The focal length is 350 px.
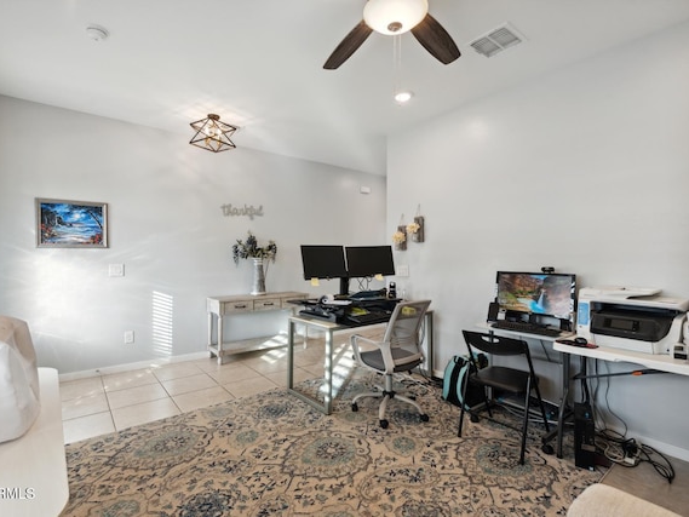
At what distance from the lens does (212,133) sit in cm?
397

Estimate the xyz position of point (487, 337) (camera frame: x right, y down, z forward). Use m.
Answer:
(0.99, 0.55, 2.49)

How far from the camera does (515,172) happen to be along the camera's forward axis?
3197 mm

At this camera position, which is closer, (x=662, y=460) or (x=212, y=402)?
(x=662, y=460)

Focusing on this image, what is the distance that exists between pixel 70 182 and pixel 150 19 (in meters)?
2.18

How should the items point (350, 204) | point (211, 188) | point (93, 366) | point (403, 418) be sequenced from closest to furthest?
point (403, 418), point (93, 366), point (211, 188), point (350, 204)

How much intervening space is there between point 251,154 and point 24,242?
8.73 feet

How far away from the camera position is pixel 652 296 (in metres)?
2.41

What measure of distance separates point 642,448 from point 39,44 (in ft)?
16.6

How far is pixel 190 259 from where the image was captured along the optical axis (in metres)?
4.30

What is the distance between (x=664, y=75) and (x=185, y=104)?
3.85 meters

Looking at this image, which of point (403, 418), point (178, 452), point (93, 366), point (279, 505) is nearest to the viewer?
point (279, 505)

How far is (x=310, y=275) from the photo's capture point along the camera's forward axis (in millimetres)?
3190

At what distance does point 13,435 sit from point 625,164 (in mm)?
3639

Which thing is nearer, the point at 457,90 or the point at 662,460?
the point at 662,460

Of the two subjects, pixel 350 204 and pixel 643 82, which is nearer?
pixel 643 82

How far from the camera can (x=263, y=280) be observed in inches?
185

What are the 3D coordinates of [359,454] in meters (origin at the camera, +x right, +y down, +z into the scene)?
(0.09, 1.29, 2.34)

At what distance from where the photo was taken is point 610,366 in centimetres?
265

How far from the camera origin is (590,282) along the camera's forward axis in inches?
109

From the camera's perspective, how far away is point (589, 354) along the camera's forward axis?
225cm

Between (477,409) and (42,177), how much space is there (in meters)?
4.56

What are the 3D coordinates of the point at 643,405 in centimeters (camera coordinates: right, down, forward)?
(209, 103, 255)
